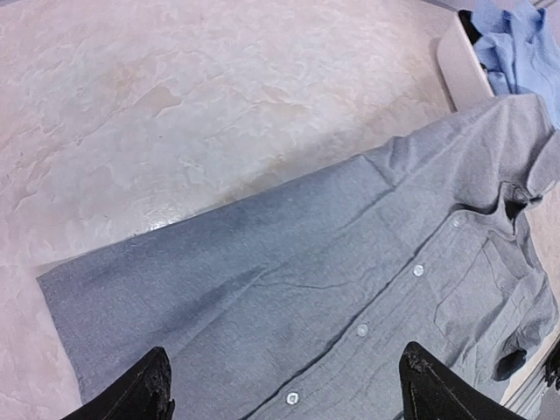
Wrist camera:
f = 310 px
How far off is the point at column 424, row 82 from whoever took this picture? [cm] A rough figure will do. 37 cm.
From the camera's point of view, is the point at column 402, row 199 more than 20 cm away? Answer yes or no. Yes.
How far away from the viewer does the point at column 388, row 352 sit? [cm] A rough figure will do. 28 cm.
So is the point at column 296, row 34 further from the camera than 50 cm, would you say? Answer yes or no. No.
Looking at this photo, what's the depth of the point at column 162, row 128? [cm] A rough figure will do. 25 cm.
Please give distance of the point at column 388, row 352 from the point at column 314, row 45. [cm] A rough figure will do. 34 cm.
